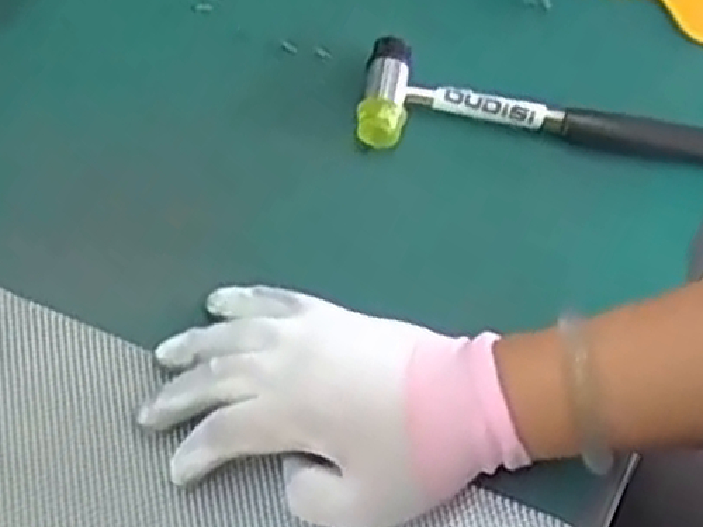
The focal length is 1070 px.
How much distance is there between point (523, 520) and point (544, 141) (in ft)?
0.681

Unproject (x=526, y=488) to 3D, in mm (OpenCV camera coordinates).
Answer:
(81, 104, 499)

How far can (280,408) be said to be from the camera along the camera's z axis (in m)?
0.473

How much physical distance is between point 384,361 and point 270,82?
0.212 m

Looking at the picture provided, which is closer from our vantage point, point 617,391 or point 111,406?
point 617,391

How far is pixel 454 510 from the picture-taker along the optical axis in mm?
502

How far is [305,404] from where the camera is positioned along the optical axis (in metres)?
0.471

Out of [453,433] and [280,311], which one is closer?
[453,433]

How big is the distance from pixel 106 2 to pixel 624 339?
0.367 meters

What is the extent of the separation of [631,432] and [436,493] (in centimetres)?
9.1

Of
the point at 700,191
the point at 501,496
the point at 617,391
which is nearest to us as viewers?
the point at 617,391

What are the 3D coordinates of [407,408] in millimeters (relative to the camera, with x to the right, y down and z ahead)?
(25, 64, 476)

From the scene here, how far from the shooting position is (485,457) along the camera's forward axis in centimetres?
47.9

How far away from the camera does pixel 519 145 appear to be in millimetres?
591

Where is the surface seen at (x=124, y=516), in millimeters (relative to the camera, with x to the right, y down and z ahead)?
(-105, 117, 504)

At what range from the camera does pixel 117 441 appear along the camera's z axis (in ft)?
1.688

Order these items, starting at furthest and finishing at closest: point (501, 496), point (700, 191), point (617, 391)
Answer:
point (700, 191) → point (501, 496) → point (617, 391)

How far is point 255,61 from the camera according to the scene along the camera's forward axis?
0.622 m

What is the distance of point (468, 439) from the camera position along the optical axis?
1.565 feet

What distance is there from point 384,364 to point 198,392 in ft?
0.284

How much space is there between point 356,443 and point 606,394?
0.111 metres

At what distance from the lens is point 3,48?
0.627 m

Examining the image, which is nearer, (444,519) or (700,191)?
(444,519)
